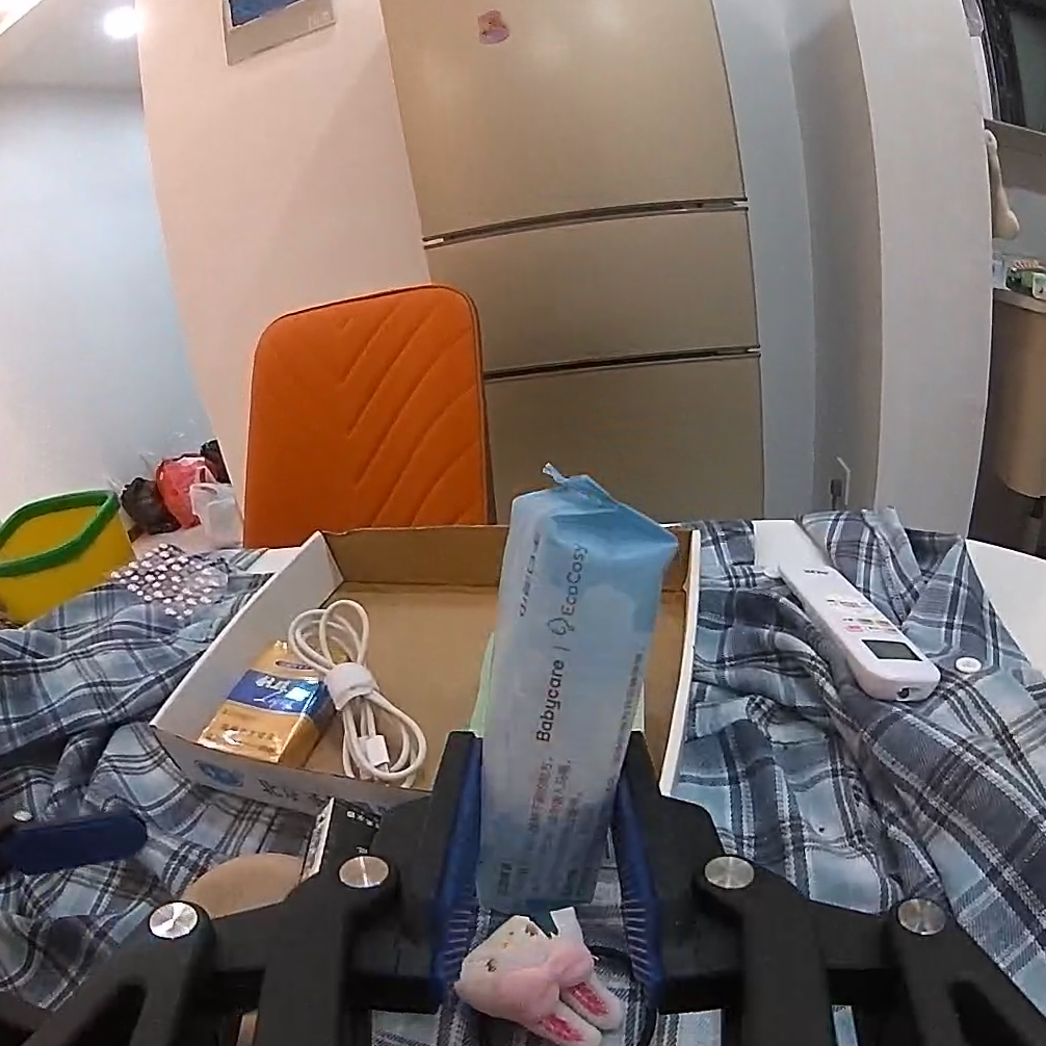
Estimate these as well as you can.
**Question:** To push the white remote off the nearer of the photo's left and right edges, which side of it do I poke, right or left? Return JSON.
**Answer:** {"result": "left"}

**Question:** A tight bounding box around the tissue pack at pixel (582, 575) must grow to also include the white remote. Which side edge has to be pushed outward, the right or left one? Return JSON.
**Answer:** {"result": "right"}

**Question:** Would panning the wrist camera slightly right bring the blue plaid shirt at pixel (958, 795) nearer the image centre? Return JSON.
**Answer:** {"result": "yes"}

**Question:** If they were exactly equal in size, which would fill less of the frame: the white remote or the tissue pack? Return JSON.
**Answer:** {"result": "the white remote"}

